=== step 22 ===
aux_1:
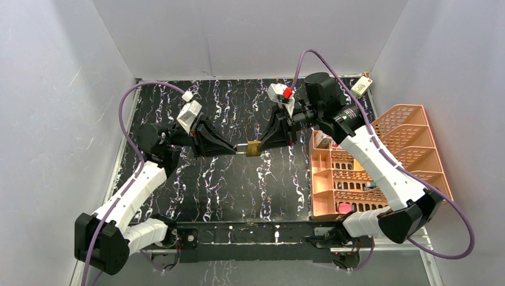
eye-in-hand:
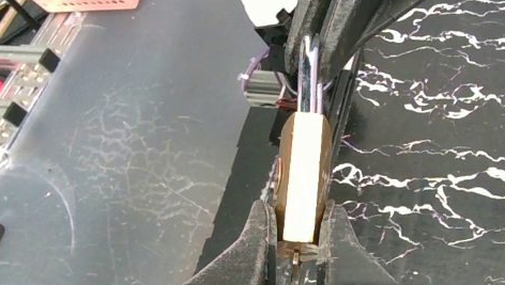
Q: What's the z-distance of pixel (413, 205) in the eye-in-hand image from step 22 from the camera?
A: 489 mm
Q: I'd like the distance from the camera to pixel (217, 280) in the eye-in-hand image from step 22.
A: 86 mm
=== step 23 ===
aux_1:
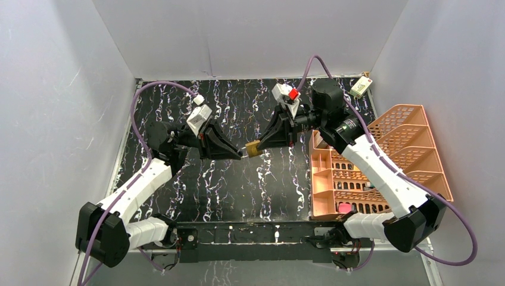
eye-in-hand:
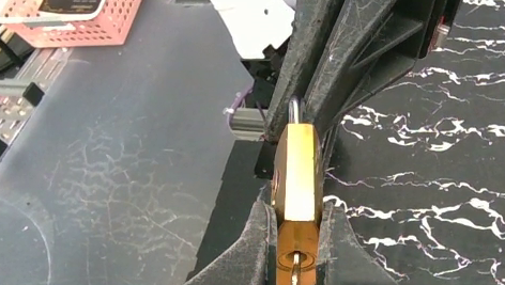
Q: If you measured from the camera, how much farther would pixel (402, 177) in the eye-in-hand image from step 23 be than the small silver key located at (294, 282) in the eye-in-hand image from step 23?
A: 396 mm
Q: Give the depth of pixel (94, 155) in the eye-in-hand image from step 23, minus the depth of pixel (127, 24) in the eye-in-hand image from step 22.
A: -110 mm
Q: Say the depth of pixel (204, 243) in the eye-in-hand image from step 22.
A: 558 mm
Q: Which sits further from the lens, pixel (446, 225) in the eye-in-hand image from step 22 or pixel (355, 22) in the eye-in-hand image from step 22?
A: pixel (446, 225) in the eye-in-hand image from step 22
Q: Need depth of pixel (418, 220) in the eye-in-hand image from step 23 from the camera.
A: 494 mm
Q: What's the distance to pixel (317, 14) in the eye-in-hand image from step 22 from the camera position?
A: 166 mm
